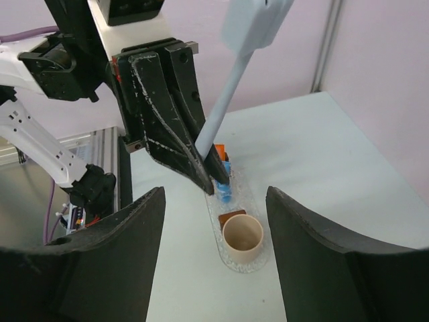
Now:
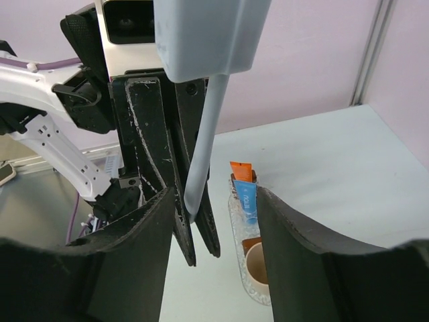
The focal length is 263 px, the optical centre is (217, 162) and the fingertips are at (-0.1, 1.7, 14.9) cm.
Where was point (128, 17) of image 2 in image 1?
[126, 2]
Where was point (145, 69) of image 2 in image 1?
[136, 45]
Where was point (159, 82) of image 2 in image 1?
[158, 55]
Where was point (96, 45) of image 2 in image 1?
[85, 17]
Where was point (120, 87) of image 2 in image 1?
[125, 64]
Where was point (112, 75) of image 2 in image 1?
[114, 54]
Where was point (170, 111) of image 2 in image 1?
[169, 79]
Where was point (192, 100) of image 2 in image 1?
[185, 68]
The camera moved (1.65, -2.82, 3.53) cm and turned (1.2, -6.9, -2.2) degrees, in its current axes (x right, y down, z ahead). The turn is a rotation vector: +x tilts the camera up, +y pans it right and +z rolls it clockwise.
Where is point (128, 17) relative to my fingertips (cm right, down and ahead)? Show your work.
In image 1: (126, 2)
Lens distortion: small
Corrected for the turn = (126, 2) rotated by (-1.2, 6.9, 2.2) degrees = (167, 12)
Disparity in x = 167 - 128 = 39 px
Pixels from centre = 167 - 217 = -50 px
Depth = (focal length * move right - pixels from centre * move ahead) / disparity = (263 * 1.65 - (-50) * 3.53) / 39 = (433.95 - (-176.5)) / 39 = 610.45 / 39 = 15.7 cm
Right of the camera: about -5.4 cm
Down from the camera: about -8.8 cm
Offset = (right, down, depth) - fingertips = (-5.4, -8.8, 15.7) - (-0.1, 1.7, 14.9) = (-5.3, -10.5, 0.8) cm
Would the fingertips close on that exact spot? no
